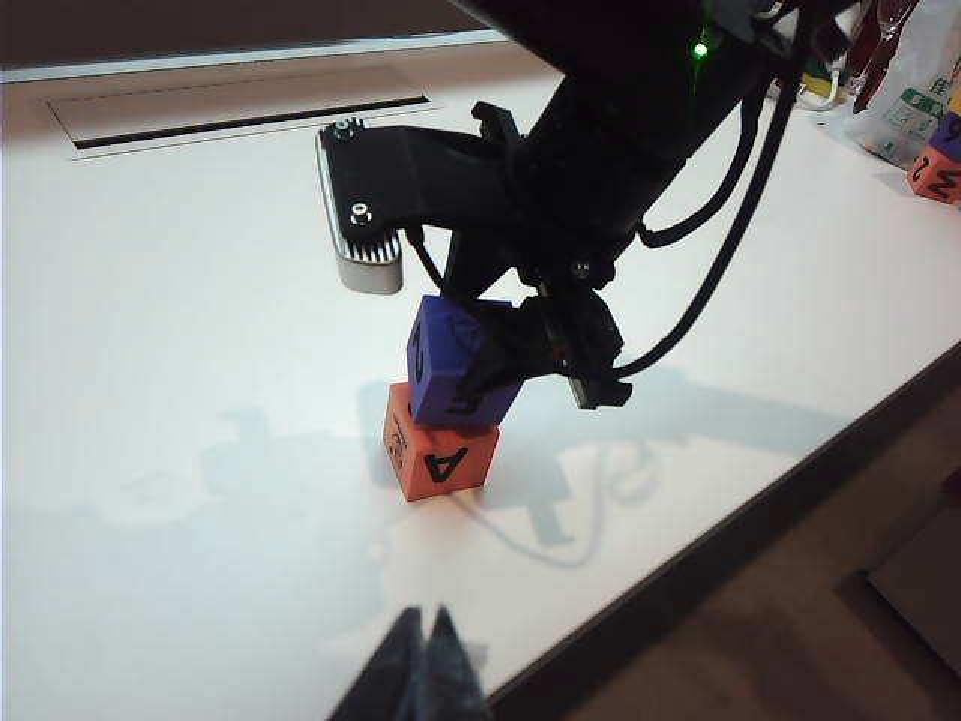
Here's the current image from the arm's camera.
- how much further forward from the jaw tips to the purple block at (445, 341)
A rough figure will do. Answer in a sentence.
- Projected onto the approach axis, the distance from the fingertips to the purple block at (445, 341) comes to 24 cm.
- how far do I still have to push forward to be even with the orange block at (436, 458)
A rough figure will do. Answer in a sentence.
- Along the gripper's pointing direction, the orange block at (436, 458) lies ahead of the fingertips by 24 cm.
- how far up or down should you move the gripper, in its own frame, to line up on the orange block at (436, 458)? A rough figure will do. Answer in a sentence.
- The up/down offset of the orange block at (436, 458) from the tool axis, in the end effector's frame, is 15 cm down.
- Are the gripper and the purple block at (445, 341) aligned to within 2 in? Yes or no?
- no
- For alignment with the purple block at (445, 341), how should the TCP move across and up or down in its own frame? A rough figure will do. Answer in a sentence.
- In the end effector's frame, pointing the fingers straight at the purple block at (445, 341) calls for a shift of 2 cm left and 8 cm down.
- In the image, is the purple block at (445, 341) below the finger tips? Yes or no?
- No.
